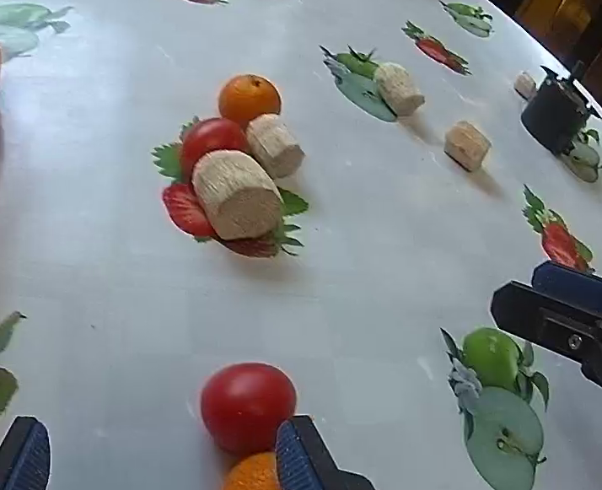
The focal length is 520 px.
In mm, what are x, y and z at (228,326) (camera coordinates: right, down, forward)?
(-29, 33, 207)

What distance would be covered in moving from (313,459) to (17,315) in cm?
13.3

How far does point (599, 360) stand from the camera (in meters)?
0.159

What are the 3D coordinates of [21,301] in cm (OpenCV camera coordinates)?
(-10.6, 2.1, 17.6)

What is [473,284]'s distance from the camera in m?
0.291

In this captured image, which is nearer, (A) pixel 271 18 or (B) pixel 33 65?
(B) pixel 33 65

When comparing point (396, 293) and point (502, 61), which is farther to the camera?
point (502, 61)

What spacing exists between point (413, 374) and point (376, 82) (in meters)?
0.237

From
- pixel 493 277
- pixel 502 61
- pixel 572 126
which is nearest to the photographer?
pixel 493 277

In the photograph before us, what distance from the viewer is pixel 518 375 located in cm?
26.2

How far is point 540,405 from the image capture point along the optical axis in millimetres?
256

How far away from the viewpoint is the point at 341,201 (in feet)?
0.943

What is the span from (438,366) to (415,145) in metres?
0.174

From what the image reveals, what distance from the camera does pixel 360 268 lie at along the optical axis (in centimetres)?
25.9

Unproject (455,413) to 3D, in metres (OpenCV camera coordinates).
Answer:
(0.076, 0.075, 0.228)

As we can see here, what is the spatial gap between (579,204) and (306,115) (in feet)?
0.918

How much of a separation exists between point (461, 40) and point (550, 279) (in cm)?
44.5

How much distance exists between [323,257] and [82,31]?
0.727ft

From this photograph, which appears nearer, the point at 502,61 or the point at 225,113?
the point at 225,113

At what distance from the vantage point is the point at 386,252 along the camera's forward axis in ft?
0.902

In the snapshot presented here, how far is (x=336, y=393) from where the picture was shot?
20.9cm

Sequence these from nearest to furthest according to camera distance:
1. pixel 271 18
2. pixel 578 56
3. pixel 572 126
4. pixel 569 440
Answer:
1. pixel 569 440
2. pixel 271 18
3. pixel 572 126
4. pixel 578 56

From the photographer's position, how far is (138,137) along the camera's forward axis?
25.9cm
